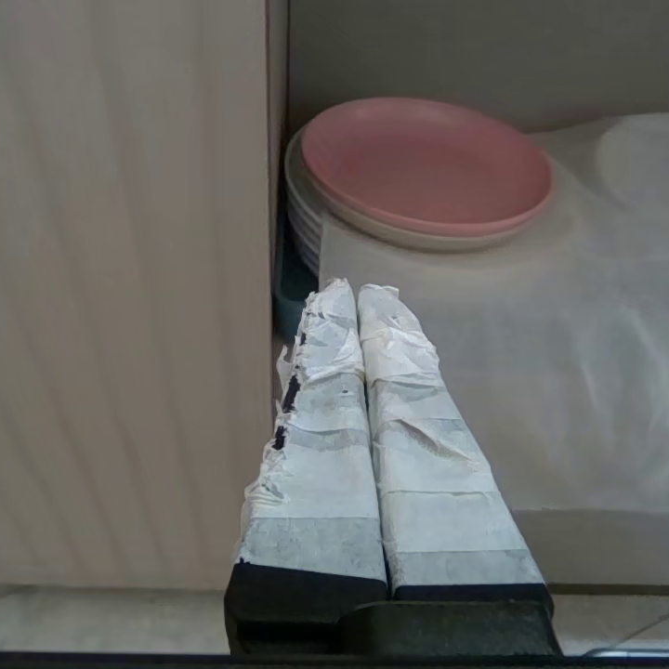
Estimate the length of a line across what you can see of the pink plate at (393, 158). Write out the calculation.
Physical span ~ 18.9 cm
Edge pixels: (303, 138), (549, 194)
Span in the image = sqrt((549 - 303)**2 + (194 - 138)**2) = 252 px
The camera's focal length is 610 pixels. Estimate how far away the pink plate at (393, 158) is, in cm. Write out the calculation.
Distance from the camera = focal length * physical span / span in the image = 610 * 18.9 / 252 = 45.8 cm
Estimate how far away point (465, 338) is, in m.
0.418
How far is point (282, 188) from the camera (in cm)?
46.7
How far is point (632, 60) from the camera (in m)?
0.603
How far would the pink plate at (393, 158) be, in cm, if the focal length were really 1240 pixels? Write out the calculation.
Distance from the camera = focal length * physical span / span in the image = 1240 * 18.9 / 252 = 93.0 cm
